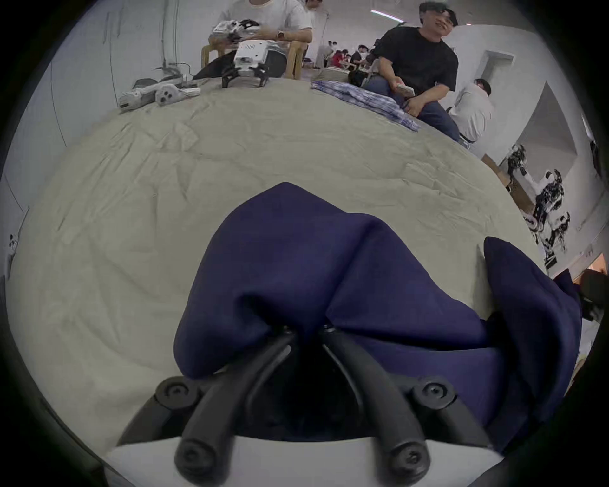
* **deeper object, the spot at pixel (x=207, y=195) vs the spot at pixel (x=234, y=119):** the spot at pixel (x=234, y=119)
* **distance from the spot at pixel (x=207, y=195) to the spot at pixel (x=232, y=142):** 9.5 cm
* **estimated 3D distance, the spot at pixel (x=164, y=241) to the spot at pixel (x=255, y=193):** 8.1 cm
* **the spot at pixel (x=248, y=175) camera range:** 15.5 cm
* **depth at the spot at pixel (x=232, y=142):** 18.4 cm
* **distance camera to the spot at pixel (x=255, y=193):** 13.8 cm
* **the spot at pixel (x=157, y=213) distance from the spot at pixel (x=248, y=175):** 8.9 cm
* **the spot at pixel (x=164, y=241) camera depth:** 10.7 cm
